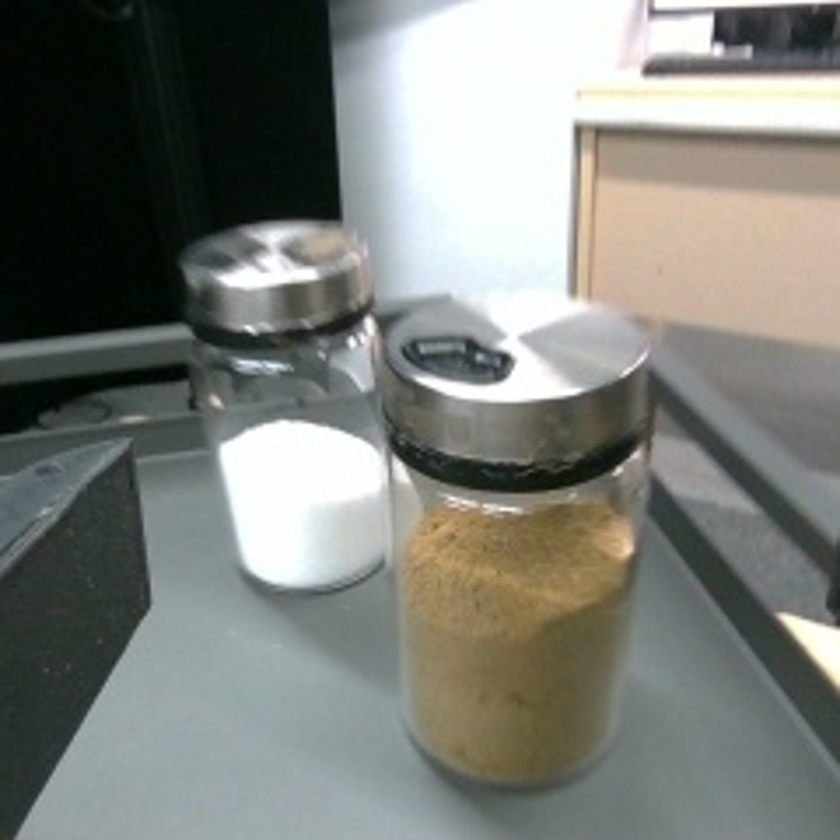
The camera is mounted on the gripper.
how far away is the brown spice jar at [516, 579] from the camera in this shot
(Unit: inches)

6.4 inches.

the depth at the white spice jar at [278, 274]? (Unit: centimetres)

21.4 centimetres.

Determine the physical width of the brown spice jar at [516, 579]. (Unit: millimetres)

53 millimetres.

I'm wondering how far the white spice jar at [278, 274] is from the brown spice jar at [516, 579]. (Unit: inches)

4.3 inches.

